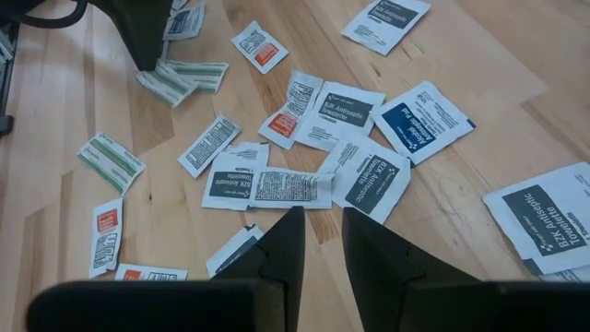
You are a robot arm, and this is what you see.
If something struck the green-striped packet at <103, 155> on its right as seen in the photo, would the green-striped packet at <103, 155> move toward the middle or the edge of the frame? The edge
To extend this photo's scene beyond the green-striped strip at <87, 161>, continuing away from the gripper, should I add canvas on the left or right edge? Left
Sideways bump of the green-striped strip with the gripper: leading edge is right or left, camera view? Left
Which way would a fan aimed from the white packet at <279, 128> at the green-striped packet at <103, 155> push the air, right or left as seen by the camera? Left
